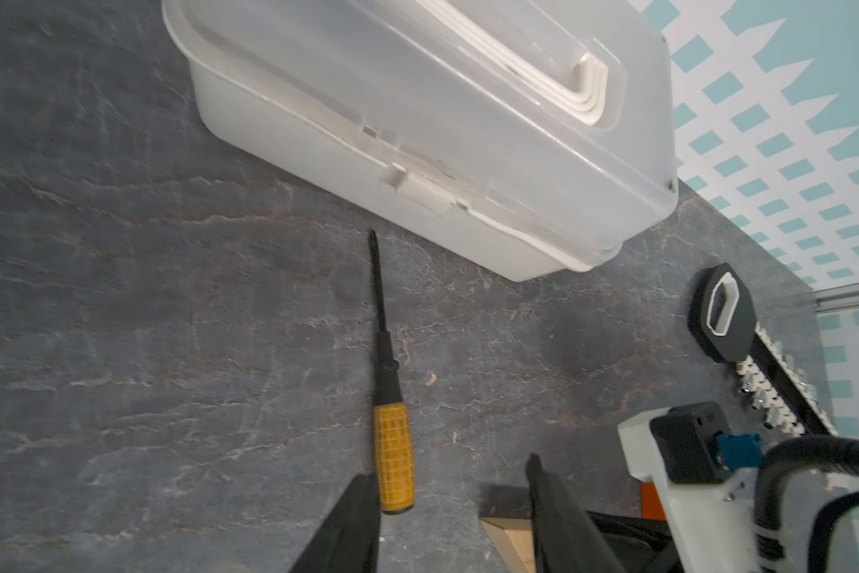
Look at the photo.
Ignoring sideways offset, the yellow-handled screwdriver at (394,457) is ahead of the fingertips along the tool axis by eighty-seven millimetres.
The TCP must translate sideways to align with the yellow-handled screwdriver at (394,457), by thirty-one millimetres to the left.
